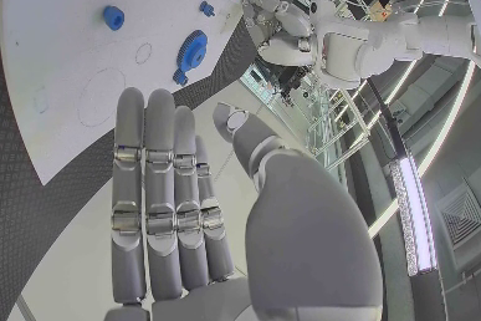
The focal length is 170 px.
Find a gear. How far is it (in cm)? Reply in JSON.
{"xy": [189, 49], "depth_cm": 22.6}
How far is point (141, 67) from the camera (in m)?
0.175
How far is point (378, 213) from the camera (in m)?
2.076
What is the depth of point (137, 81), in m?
0.186
